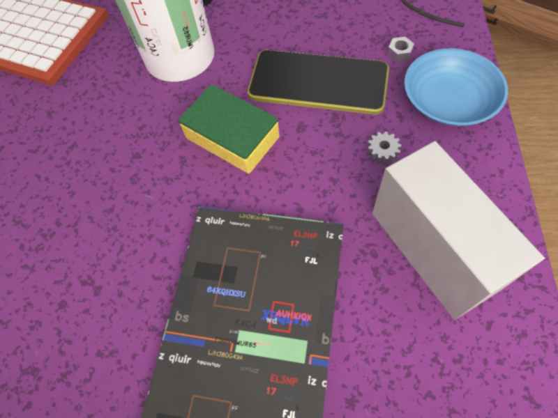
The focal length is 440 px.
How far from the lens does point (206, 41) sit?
1.665 feet

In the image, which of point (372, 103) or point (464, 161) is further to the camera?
point (372, 103)

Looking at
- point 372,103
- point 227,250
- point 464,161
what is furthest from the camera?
point 372,103

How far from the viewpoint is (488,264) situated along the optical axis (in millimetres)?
312

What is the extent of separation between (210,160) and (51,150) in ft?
0.601

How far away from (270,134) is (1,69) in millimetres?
365

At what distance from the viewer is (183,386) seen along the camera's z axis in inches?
14.17

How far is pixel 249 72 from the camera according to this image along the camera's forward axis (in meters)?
0.524

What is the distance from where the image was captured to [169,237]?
1.418 ft

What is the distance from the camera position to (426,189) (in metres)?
0.341

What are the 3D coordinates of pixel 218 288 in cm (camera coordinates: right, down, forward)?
(-5.5, 7.2, 39.6)

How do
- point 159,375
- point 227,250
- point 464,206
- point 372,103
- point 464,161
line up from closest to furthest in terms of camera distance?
point 464,206
point 159,375
point 227,250
point 464,161
point 372,103

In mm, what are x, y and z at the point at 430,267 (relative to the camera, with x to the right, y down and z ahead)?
(128, 49, 369)

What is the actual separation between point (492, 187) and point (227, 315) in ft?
0.943

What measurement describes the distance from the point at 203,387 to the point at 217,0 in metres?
0.484

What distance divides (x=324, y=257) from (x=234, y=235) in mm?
88

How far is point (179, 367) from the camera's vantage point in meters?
0.367

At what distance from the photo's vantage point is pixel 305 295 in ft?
1.272

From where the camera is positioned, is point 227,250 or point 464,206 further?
point 227,250

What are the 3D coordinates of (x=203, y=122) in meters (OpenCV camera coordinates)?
(-0.078, -0.089, 0.452)

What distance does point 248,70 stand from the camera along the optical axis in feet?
1.723

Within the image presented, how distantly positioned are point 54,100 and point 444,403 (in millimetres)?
524

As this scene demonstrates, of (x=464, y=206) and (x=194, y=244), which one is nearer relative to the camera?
(x=464, y=206)
